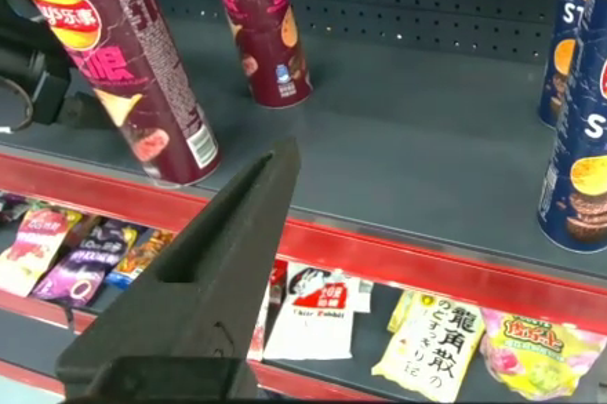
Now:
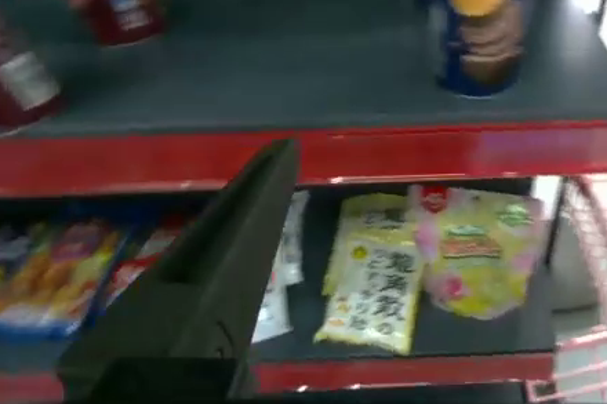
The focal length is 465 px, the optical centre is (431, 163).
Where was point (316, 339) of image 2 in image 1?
[373, 373]
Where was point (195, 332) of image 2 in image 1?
on the gripper
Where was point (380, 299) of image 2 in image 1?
[436, 352]
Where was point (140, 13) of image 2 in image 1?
[293, 84]
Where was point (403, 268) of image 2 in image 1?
[464, 325]
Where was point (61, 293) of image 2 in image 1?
hidden
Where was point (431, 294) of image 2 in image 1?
[484, 360]
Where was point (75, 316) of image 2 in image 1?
hidden
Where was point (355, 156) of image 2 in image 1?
[448, 275]
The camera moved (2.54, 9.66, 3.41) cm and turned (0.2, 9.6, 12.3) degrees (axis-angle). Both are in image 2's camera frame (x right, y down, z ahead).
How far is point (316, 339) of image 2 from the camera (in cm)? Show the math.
Same point in image 1: (373, 373)
Lens distortion: small
Without the rotation = (373, 373) rotated by (-0.2, -9.6, -12.3) degrees = (340, 397)
Parallax in y = 397 - 339 = 58 px
Pixels from centre = 397 - 163 = 234 px
Depth = (focal length * move down - pixels from centre * move ahead) / parallax = (465 * 9.66 - 234 * 3.41) / 58 = (4491.9 - 797.94) / 58 = 3693.96 / 58 = 63.7 cm
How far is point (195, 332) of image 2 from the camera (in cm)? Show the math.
Same point in image 1: it moves with the camera, so can't triangulate
Estimated depth ~ 7.1 cm
